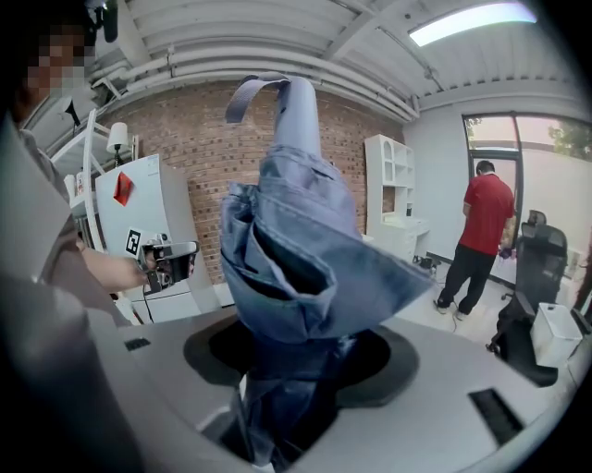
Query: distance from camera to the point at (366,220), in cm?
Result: About 202.4 cm
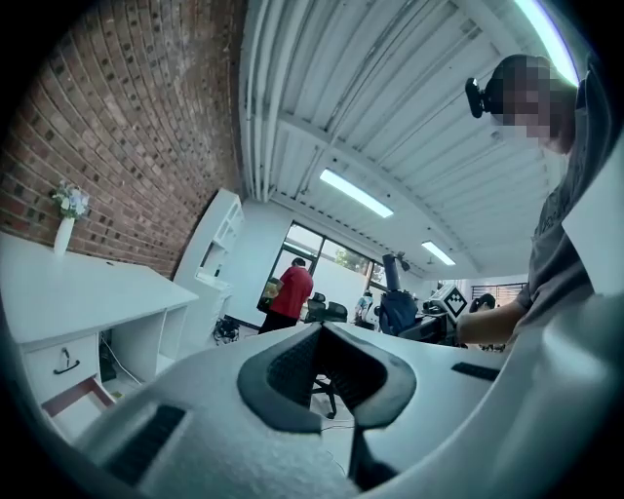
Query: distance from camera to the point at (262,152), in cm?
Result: About 192.6 cm
